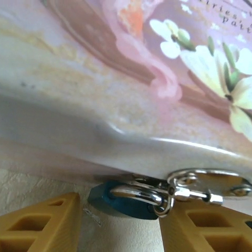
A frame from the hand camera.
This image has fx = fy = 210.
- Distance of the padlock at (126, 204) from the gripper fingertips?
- Distance is 1.4 cm.
